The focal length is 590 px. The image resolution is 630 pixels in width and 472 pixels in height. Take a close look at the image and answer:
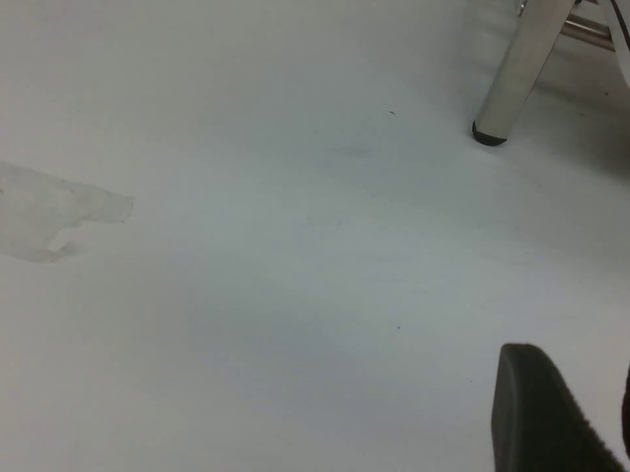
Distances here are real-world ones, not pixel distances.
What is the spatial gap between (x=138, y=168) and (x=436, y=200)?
13.2 cm

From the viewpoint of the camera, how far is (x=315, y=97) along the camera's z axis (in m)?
0.308

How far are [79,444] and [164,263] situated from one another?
0.068 m

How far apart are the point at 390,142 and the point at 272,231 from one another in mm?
92

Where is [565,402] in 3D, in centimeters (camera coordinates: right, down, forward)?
(3.8, 2.5, 8.8)

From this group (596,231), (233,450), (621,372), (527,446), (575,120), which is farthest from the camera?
(575,120)

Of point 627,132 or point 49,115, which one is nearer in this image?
point 49,115

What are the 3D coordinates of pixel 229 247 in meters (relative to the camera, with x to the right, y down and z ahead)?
(-0.032, 0.004, 0.229)

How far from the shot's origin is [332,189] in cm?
26.4

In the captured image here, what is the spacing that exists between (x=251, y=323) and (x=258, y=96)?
0.134 meters

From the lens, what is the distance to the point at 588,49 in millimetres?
434

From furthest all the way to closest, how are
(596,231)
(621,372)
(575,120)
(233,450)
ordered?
(575,120), (596,231), (621,372), (233,450)

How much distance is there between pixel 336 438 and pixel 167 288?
7.8 centimetres

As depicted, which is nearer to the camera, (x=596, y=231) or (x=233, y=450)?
(x=233, y=450)

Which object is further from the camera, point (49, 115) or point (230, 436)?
point (49, 115)

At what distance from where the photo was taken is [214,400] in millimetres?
187

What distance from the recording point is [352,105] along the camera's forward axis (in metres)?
0.310

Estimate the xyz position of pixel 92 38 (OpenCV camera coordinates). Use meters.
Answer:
(-0.106, -0.095, 0.297)

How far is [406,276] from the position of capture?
0.786ft

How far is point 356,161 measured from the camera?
0.920 feet

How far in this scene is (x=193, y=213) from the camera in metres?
0.236

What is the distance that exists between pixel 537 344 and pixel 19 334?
185 mm

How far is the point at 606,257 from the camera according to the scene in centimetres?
27.8
